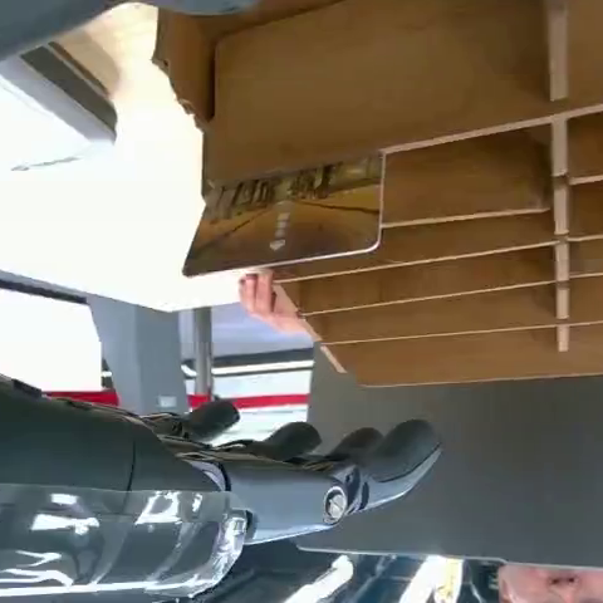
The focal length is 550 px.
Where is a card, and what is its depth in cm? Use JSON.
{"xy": [285, 216], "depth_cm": 14.5}
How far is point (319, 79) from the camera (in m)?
0.157
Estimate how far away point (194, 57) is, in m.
0.165
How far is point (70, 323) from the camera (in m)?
3.779
